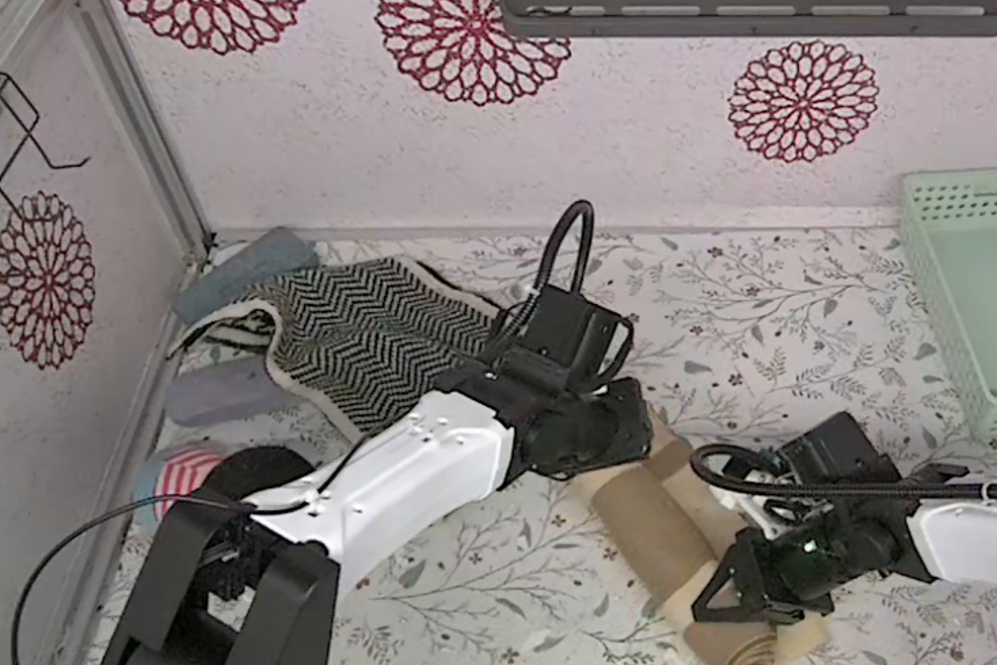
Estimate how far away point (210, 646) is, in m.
0.503
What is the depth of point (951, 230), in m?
1.237
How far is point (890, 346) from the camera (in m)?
1.130
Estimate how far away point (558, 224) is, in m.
0.752
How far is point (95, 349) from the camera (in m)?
1.059
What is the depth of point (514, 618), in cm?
93.3
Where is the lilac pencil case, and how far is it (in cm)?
(208, 391), 110.6 cm
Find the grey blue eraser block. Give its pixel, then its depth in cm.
(280, 253), 118.6 cm
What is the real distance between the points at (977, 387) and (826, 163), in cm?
35.0
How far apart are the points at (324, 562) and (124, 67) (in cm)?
79.6
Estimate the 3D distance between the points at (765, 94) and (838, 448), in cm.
52.0
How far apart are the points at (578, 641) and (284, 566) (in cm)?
48.5
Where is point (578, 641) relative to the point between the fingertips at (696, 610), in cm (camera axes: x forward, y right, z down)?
2.7, -10.5, 3.6
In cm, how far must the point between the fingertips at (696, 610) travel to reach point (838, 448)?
22.1
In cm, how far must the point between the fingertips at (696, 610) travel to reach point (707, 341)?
34.2
